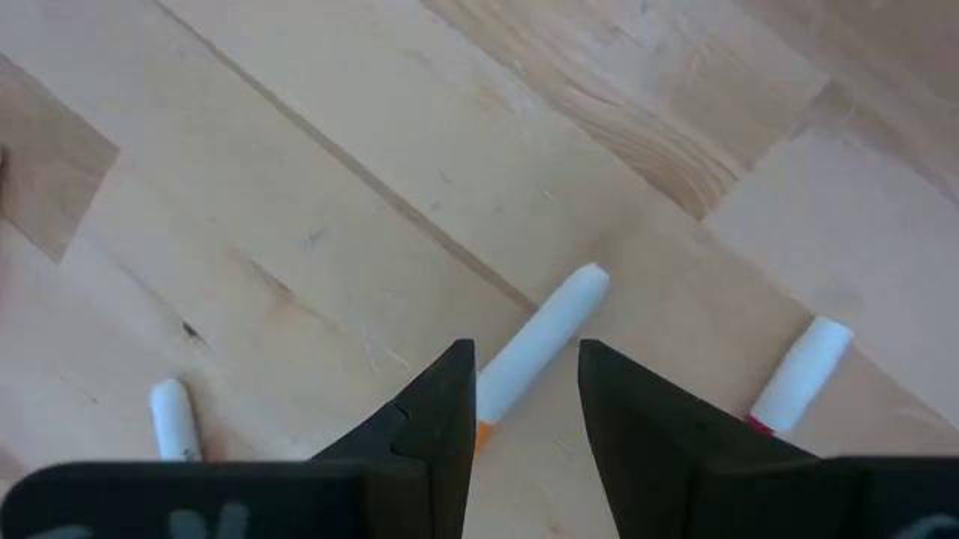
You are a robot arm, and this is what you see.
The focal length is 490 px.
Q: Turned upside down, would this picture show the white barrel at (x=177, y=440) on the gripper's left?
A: No.
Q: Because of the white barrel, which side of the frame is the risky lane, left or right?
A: Left.
